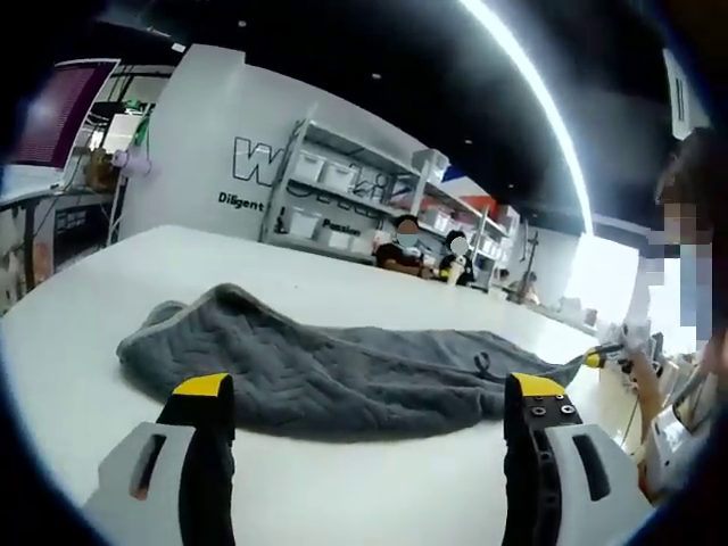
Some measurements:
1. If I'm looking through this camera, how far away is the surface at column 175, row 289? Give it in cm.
Approximately 28 cm.
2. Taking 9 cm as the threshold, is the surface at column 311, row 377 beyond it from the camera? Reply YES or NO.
YES
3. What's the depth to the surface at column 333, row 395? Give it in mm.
The surface at column 333, row 395 sits about 183 mm away.
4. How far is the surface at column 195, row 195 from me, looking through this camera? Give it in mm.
1954 mm or so.
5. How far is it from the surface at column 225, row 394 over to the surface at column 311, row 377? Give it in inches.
The distance is about 5 in.
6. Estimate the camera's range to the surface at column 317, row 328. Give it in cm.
About 34 cm from the camera.
